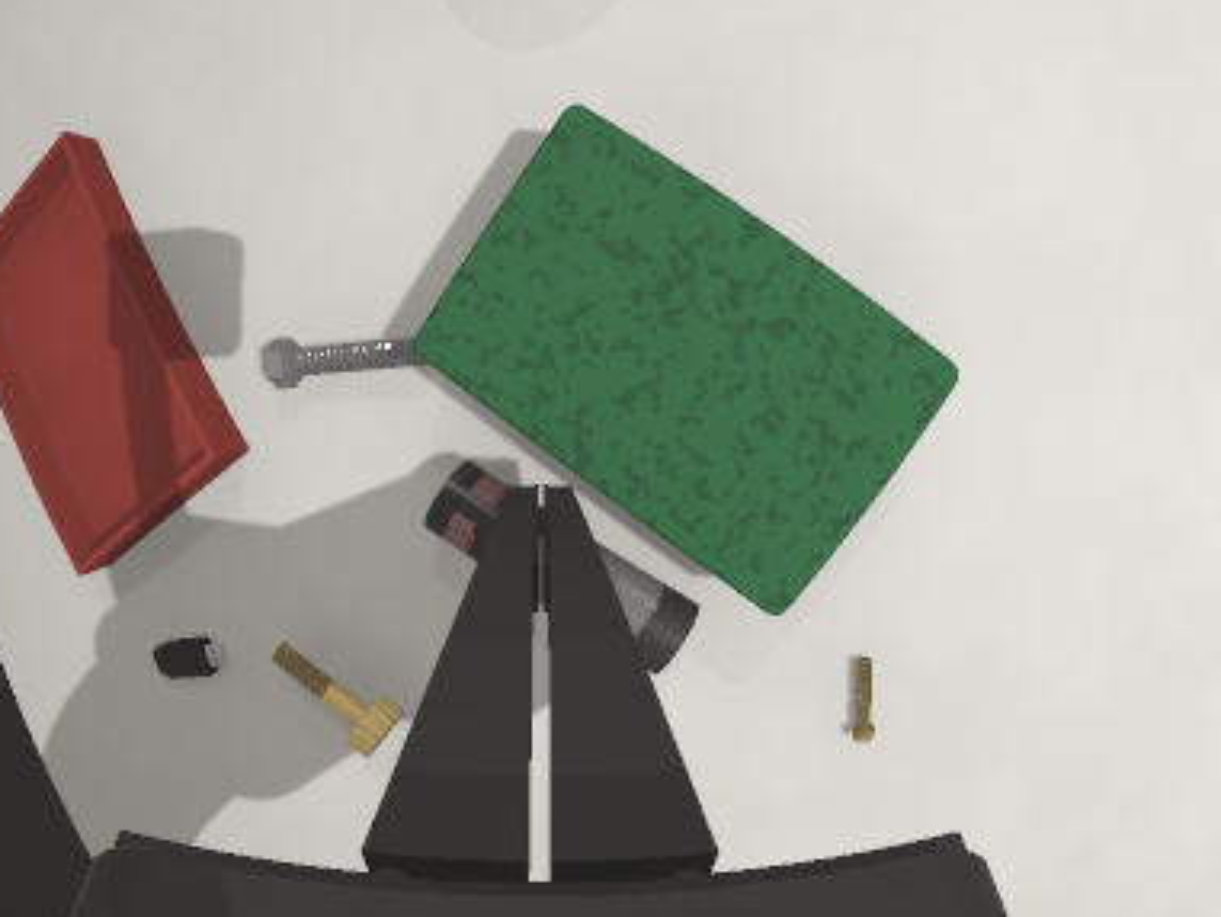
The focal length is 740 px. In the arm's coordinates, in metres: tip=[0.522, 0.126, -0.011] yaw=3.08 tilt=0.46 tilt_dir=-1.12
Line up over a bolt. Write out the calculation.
Bolt: pixel (341, 357)
Spot straight below the gripper: (562, 486)
Error right in the image ≈ -0.059 m
Error up in the image ≈ 0.033 m
Image right, in the arm's axes = (cos(yaw), sin(yaw)) = (cos(3.08), sin(3.08)) = (-0.998, 0.062)
Image up, in the arm's axes = (-sin(yaw), cos(yaw)) = (-0.062, -0.998)
Move = error right * image right + error up * image up = -0.059 * (-0.998, 0.062) + 0.033 * (-0.062, -0.998) = (0.057, -0.037) m
Target = tip + move = (0.522, 0.126) + (0.057, -0.037) = (0.579, 0.089) m
Length of the move = sqrt(0.057^2 + (-0.037)^2) = 0.068 m
Lined up already (within 0.02 m)? 0.068 >= 0.02, so no
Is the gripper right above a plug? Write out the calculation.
Plug: pixel (190, 658)
Spot straight below the gripper: (562, 486)
Error right in the image ≈ -0.125 m
Error up in the image ≈ -0.068 m
Image right, in the arm's axes = (cos(yaw), sin(yaw)) = (cos(3.08), sin(3.08)) = (-0.998, 0.062)
Image up, in the arm's axes = (-sin(yaw), cos(yaw)) = (-0.062, -0.998)
Move = error right * image right + error up * image up = -0.125 * (-0.998, 0.062) + (-0.068) * (-0.062, -0.998) = (0.129, 0.060) m
Target = tip + move = (0.522, 0.126) + (0.129, 0.060) = (0.651, 0.186) m
Length of the move = sqrt(0.129^2 + 0.060^2) = 0.142 m
Lined up (within 0.02 m)? 0.142 >= 0.02, so no
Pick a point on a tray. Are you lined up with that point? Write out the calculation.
Tray: pixel (91, 360)
Spot straight below the gripper: (562, 486)
Error right in the image ≈ -0.166 m
Error up in the image ≈ 0.032 m
Image right, in the arm's axes = (cos(yaw), sin(yaw)) = (cos(3.08), sin(3.08)) = (-0.998, 0.062)
Image up, in the arm's axes = (-sin(yaw), cos(yaw)) = (-0.062, -0.998)
Move = error right * image right + error up * image up = -0.166 * (-0.998, 0.062) + 0.032 * (-0.062, -0.998) = (0.164, -0.042) m
Target = tip + move = (0.522, 0.126) + (0.164, -0.042) = (0.686, 0.084) m
Length of the move = sqrt(0.164^2 + (-0.042)^2) = 0.169 m
Lined up (within 0.02 m)? 0.169 >= 0.02, so no
